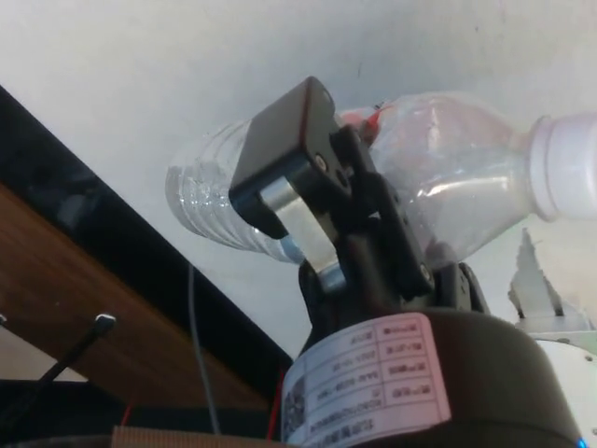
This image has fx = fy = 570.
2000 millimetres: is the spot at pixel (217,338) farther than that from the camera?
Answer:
no
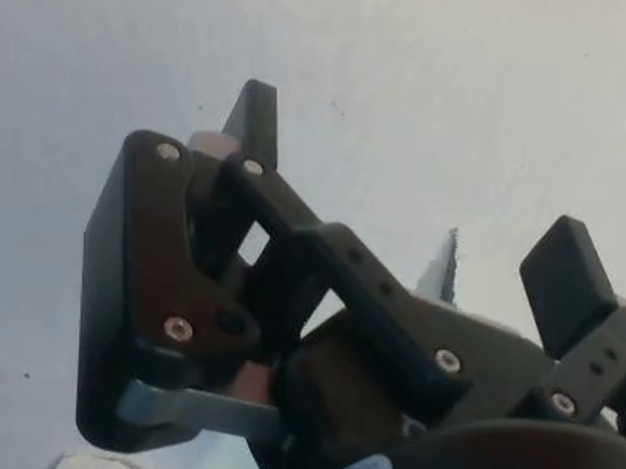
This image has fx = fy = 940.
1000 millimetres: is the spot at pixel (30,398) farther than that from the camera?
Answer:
no
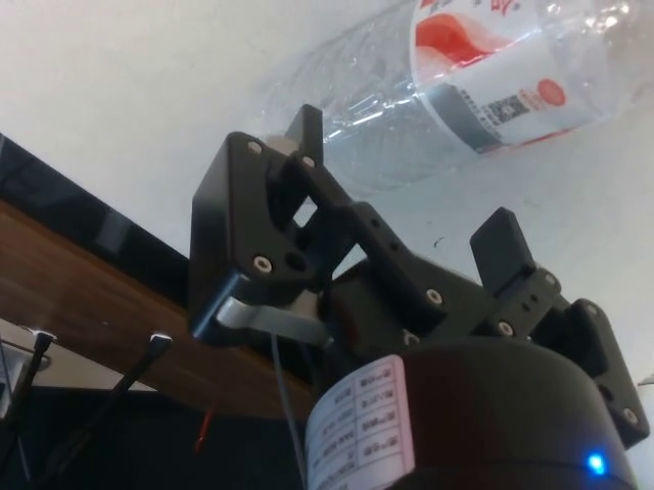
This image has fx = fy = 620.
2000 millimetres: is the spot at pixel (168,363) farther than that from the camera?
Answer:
no
